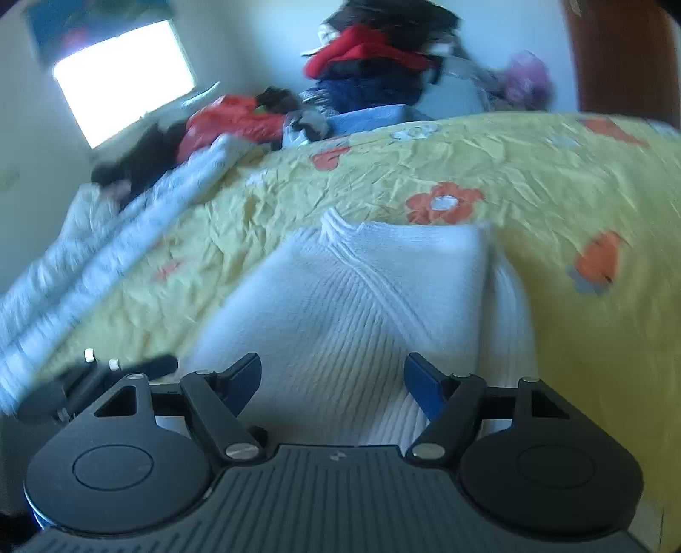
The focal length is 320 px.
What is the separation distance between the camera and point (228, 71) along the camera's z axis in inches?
85.51

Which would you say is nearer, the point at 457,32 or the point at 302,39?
the point at 457,32

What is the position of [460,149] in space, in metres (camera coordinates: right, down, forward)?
(0.197, -0.216, 0.443)

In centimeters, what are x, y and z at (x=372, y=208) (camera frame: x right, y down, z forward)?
(4.5, -9.9, 39.8)

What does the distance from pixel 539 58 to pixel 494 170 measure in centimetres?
190.7

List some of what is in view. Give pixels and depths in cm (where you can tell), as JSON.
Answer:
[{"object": "sweater", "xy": [375, 298], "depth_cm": 19.7}, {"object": "bright window", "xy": [124, 81]}]

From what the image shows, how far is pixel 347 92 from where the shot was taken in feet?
4.52

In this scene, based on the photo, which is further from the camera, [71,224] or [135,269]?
[71,224]

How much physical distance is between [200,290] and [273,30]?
2638 millimetres

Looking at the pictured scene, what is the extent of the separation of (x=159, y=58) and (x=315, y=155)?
2230 mm

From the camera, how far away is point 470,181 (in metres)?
0.37

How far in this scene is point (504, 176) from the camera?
14.04 inches

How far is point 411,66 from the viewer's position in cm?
135.8

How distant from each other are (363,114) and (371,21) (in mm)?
1046

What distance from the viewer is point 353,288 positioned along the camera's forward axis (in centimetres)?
21.1

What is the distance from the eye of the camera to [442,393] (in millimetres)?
92

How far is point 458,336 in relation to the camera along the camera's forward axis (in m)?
0.15

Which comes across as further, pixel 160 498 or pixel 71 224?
pixel 71 224
